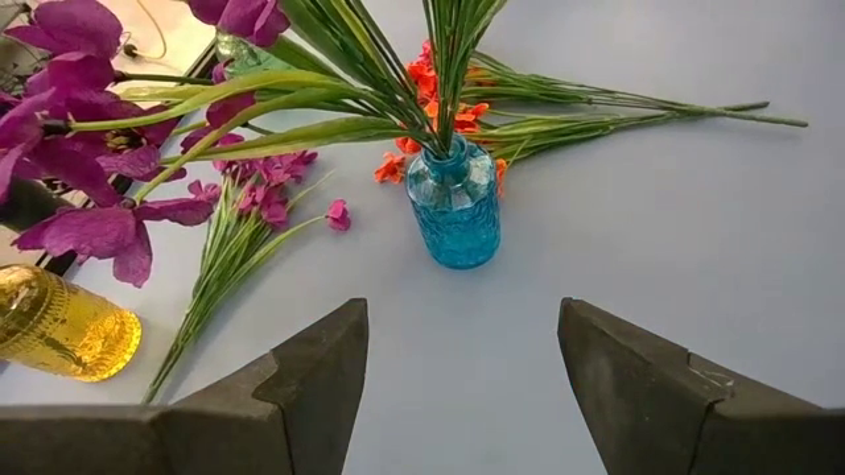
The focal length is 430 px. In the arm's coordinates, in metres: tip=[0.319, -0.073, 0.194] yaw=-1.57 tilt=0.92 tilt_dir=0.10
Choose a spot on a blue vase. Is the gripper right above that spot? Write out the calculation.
Blue vase: at (450, 180)
Spot straight below the gripper: (484, 435)
Offset right in the picture ~ -0.009 m
Offset up in the picture ~ 0.138 m
Picture right, in the arm's axes = (cos(yaw), sin(yaw)) = (cos(-1.57), sin(-1.57)) = (0.001, -1.000)
Picture up, in the arm's axes = (-sin(yaw), cos(yaw)) = (1.000, 0.001)
Move = offset right * picture right + offset up * picture up = -0.009 * (0.001, -1.000) + 0.138 * (1.000, 0.001) = (0.138, 0.009) m
Goal = tip + move = (0.319, -0.073) + (0.138, 0.009) = (0.457, -0.064) m
Length of the move = sqrt(0.138**2 + 0.009**2) = 0.138 m
Lined up (within 0.02 m)? 0.138 >= 0.02, so no
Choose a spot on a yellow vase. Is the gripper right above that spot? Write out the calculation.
Yellow vase: at (69, 334)
Spot straight below the gripper: (484, 435)
Offset right in the picture ~ -0.302 m
Offset up in the picture ~ 0.067 m
Picture right, in the arm's axes = (cos(yaw), sin(yaw)) = (cos(-1.57), sin(-1.57)) = (0.001, -1.000)
Picture up, in the arm's axes = (-sin(yaw), cos(yaw)) = (1.000, 0.001)
Move = offset right * picture right + offset up * picture up = -0.302 * (0.001, -1.000) + 0.067 * (1.000, 0.001) = (0.067, 0.302) m
Goal = tip + move = (0.319, -0.073) + (0.067, 0.302) = (0.386, 0.229) m
Length of the move = sqrt(0.067**2 + 0.302**2) = 0.309 m
Lined up (within 0.02 m)? 0.309 >= 0.02, so no
